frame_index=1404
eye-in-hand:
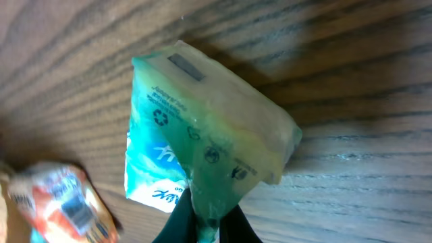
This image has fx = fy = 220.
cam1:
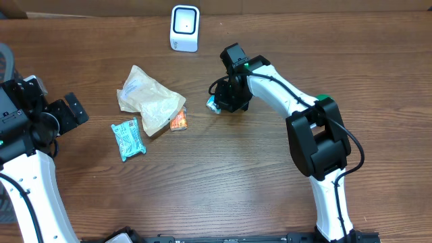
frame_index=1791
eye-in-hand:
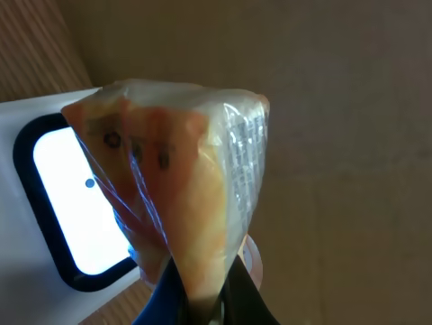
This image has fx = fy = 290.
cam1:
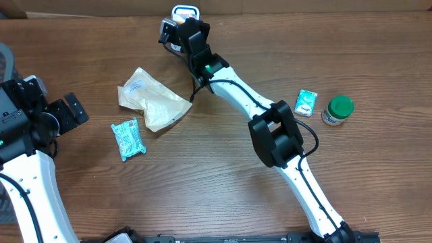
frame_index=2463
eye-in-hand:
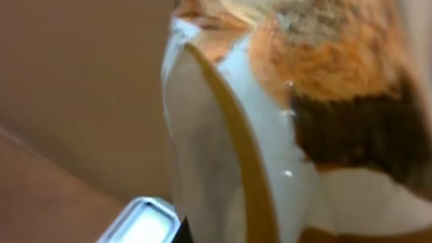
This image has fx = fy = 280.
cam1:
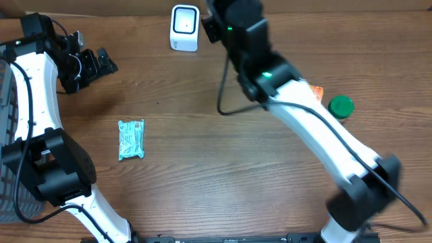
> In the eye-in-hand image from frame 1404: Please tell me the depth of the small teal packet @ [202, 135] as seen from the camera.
0.064 m
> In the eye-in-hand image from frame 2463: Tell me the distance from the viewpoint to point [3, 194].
0.477 m
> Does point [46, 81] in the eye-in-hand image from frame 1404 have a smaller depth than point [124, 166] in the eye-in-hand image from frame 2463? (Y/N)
Y
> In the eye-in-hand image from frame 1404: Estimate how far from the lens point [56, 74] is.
0.120 m
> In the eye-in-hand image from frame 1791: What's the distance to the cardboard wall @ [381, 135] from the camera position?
0.176 m
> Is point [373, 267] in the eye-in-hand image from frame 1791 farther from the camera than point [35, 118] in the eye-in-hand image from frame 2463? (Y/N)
N
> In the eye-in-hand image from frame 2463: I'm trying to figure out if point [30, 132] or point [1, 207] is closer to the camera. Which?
point [1, 207]
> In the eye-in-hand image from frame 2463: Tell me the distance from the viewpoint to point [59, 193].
0.505 m
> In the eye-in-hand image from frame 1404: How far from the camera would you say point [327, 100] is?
0.074 m
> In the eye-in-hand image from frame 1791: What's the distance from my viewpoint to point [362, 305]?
0.222 m
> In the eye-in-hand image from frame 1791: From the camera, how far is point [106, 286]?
0.120 m
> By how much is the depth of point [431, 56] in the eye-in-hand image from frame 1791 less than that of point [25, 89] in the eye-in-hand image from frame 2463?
0.360 m
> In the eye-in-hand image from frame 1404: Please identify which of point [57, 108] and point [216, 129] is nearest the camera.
point [216, 129]
